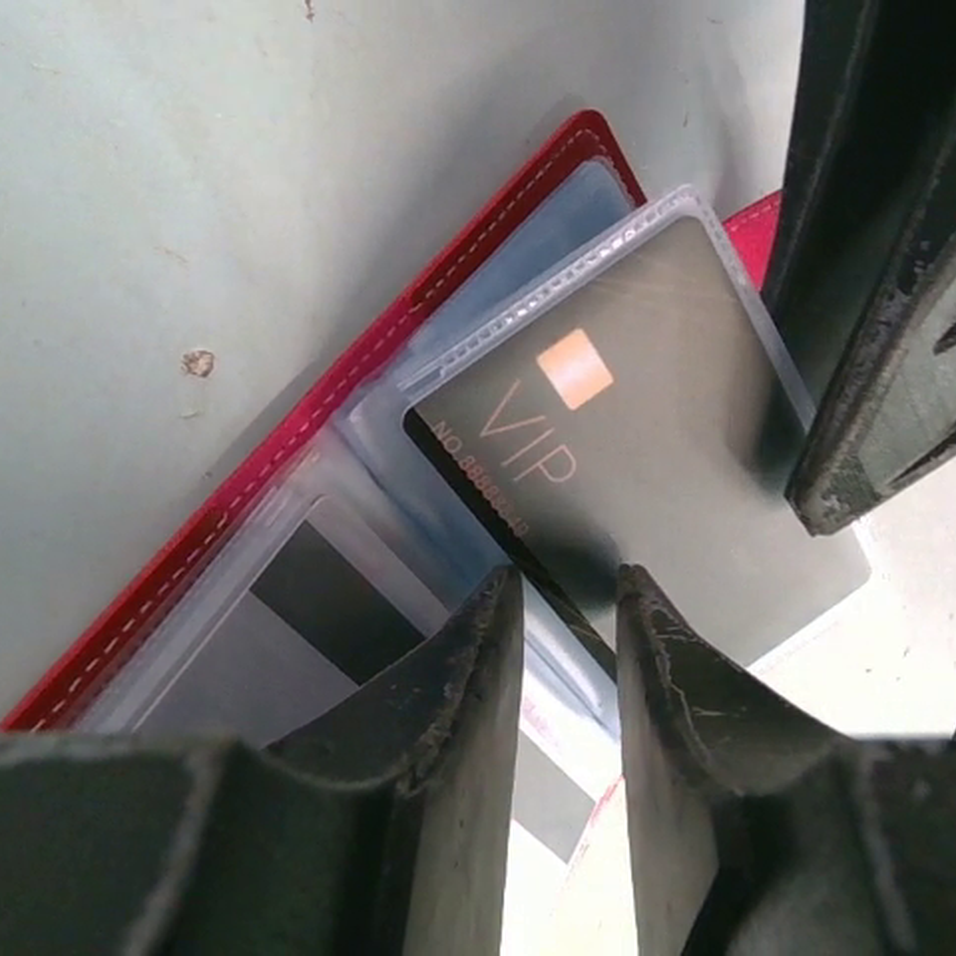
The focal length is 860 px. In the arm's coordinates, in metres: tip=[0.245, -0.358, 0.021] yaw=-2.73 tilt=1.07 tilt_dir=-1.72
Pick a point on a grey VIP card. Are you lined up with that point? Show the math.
Grey VIP card: at (610, 437)
Spot straight below the gripper: (566, 583)
Gap right in the picture ≈ -0.003 m
Gap up in the picture ≈ 0.025 m
Picture right, in the arm's axes = (cos(yaw), sin(yaw)) = (cos(-2.73), sin(-2.73)) = (-0.916, -0.400)
Picture up, in the arm's axes = (-sin(yaw), cos(yaw)) = (0.400, -0.916)
Move = gap right × picture right + gap up × picture up = -0.003 × (-0.916, -0.400) + 0.025 × (0.400, -0.916) = (0.013, -0.022) m
Target = tip + move = (0.245, -0.358) + (0.013, -0.022) = (0.258, -0.380) m
Distance to move = √(0.013² + (-0.022)²) = 0.026 m
Lined up (within 0.02 m)? 0.026 ≥ 0.02, so no
